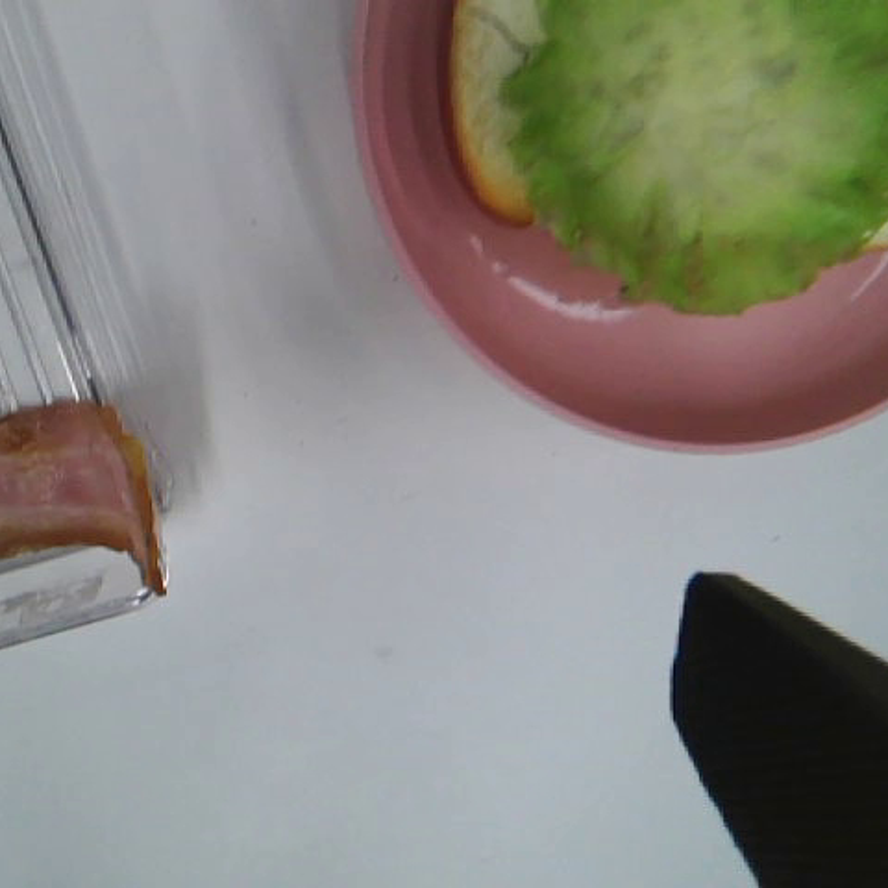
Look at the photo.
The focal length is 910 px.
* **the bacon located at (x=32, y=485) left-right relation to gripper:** Left
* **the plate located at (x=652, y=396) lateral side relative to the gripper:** Right
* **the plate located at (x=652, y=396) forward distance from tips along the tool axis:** 16.0 centimeters
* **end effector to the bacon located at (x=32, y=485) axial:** 15.4 centimeters
